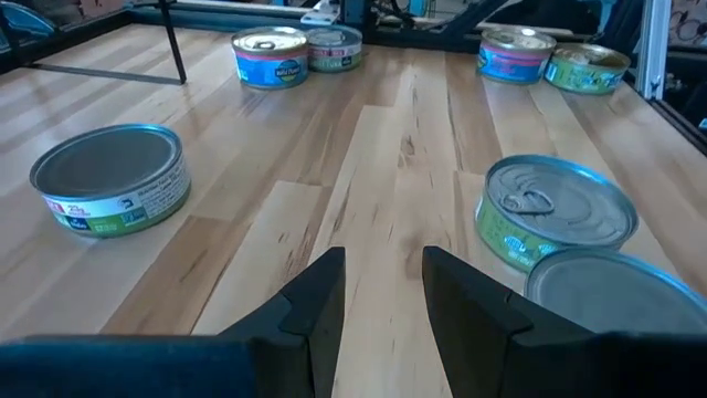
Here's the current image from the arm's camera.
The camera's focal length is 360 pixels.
Question: Let's figure out how wide the silver-lidded tin seen at (268, 48) is. No need to be exact.
Answer: Approx. 8 cm

Question: Looking at this photo, what's the depth of the silver lid seen at (108, 160)? No need to be exact.
Answer: Approx. 23 cm

Question: From the camera, how far is the silver-lidded tin seen at (268, 48)? No need to be exact.
Answer: Approx. 38 cm

